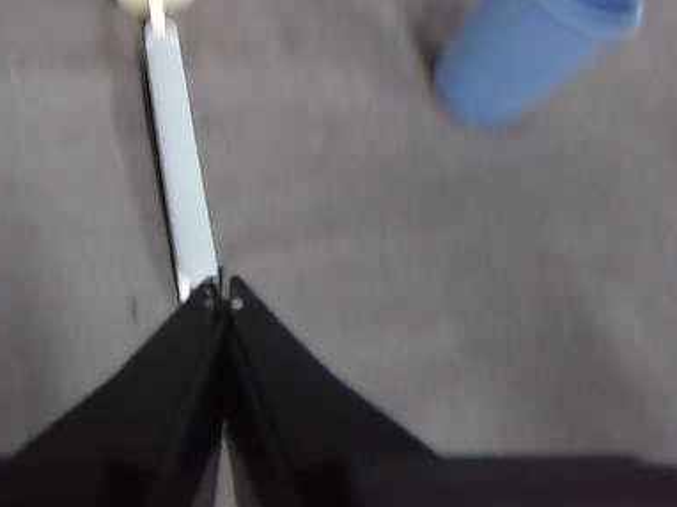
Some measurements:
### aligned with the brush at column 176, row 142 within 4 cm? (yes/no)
No

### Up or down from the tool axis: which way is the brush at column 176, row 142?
down

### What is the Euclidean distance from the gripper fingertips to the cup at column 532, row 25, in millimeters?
366

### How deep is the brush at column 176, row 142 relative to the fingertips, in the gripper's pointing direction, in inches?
10.0

